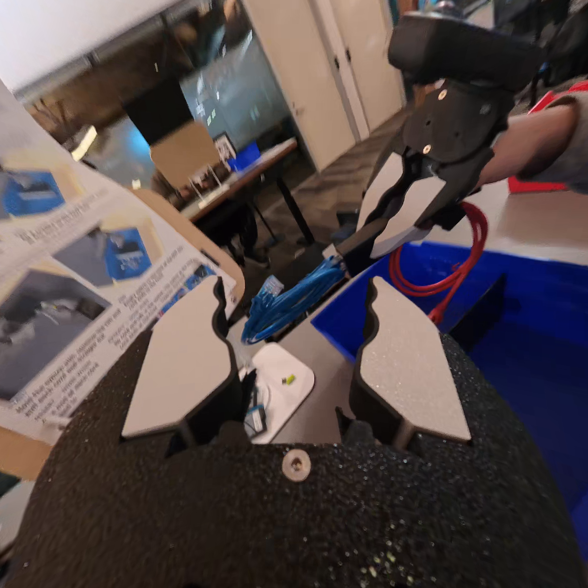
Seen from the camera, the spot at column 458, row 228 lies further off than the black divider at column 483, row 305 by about 21.3 centimetres.
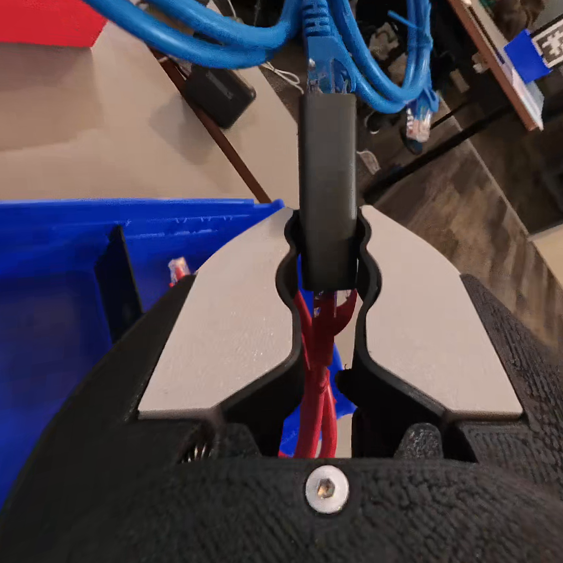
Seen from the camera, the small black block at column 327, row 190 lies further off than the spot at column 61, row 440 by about 3.6 centimetres.
